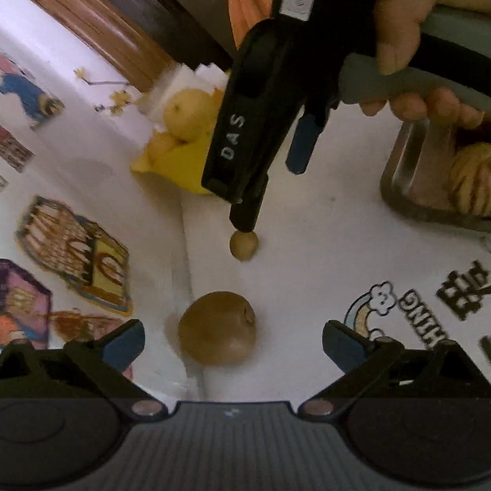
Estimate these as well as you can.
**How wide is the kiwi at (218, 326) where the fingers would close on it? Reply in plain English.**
Width-wise, the kiwi at (218, 326) comes in at 6 centimetres.

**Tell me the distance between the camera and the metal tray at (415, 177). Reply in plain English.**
Measured from the camera, the metal tray at (415, 177) is 20 centimetres away.

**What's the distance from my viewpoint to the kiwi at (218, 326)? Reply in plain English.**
Measured from the camera, the kiwi at (218, 326) is 21 centimetres away.

